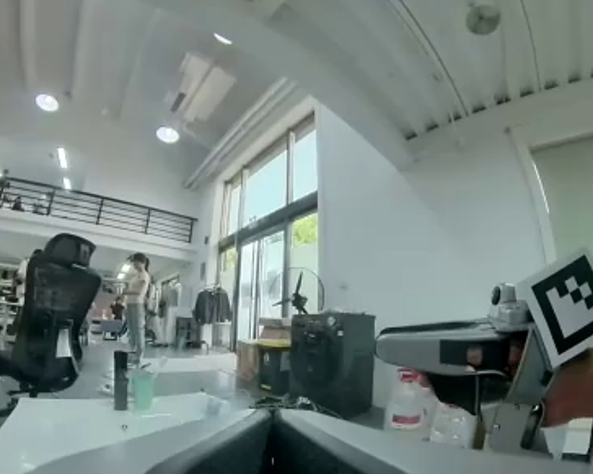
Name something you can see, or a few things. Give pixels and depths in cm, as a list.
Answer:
- bottle (215, 403): 57.2 cm

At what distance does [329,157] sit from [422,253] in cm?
204.3

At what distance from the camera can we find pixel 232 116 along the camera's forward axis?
582.5 cm

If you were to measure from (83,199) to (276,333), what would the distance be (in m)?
5.770

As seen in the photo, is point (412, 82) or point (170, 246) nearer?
point (412, 82)

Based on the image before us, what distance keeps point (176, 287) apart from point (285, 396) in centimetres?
550.5

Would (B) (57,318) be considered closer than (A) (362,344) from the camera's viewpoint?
Yes

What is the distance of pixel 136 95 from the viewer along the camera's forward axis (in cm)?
499.2

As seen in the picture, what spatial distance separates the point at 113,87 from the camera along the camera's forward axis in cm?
462.4

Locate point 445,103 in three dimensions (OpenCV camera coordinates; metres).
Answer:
(1.450, -1.355, 2.219)

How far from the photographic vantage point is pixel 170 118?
18.985 feet

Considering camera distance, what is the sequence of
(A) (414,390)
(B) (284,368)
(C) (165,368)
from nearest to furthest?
(A) (414,390) < (B) (284,368) < (C) (165,368)

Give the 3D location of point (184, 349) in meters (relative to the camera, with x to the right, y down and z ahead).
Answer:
(-2.612, 2.565, 4.980)

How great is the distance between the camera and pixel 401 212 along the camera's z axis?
2706 millimetres

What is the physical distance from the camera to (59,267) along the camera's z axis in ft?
3.197

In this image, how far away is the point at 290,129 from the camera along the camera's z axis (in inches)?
207.92

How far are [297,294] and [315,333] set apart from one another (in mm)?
992

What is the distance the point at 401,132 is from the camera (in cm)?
269.5
